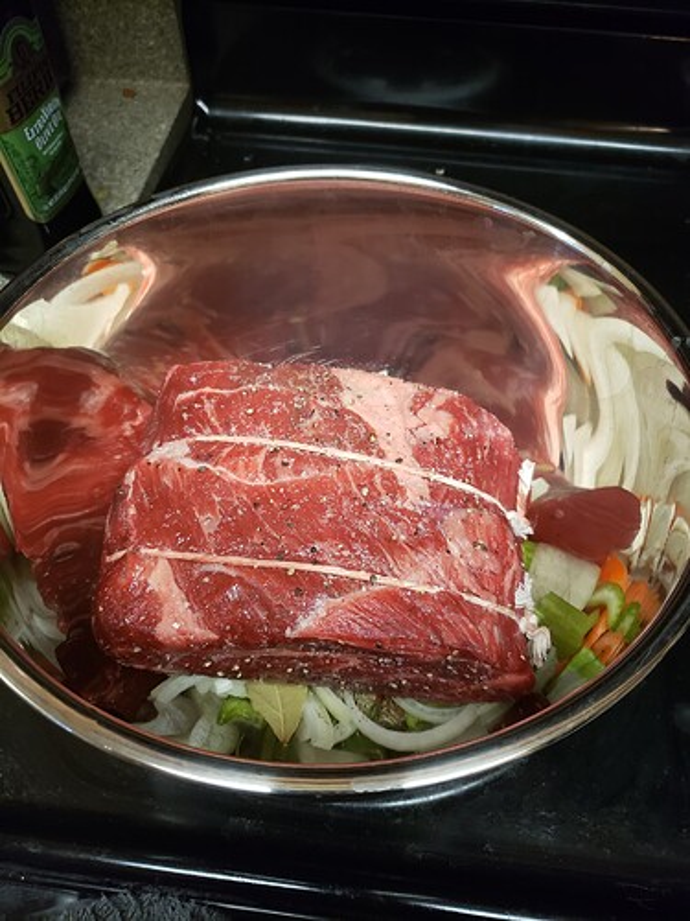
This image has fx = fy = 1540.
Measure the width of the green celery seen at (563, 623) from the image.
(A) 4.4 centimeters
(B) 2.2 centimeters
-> (B)
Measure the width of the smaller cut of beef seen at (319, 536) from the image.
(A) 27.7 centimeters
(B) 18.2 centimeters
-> (B)
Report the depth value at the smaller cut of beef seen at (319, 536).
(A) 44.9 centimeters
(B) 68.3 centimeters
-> (B)
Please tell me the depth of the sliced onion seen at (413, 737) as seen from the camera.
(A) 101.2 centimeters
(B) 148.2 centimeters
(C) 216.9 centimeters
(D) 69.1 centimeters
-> (D)
